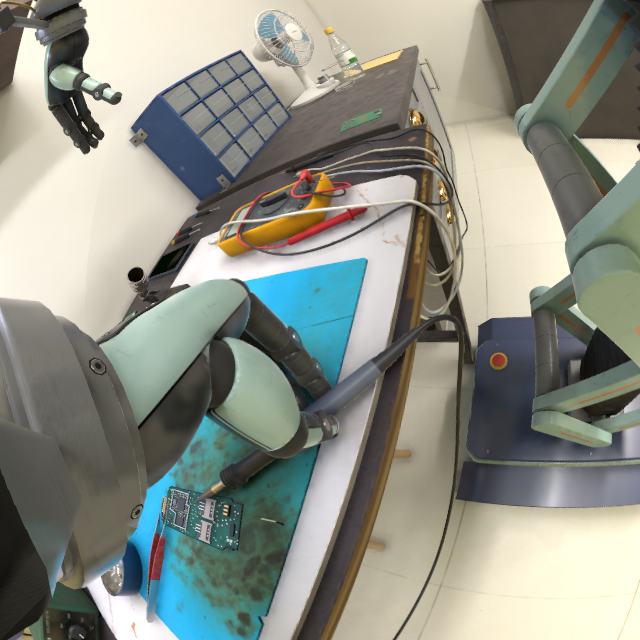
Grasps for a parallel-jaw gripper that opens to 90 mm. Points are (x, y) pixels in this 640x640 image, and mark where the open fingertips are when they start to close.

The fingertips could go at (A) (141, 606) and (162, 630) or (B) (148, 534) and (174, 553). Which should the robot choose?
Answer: B

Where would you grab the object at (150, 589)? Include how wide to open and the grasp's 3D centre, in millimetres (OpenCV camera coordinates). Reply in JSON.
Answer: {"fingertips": [[146, 545], [175, 563]], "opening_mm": 50, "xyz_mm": [-139, 204, 177]}

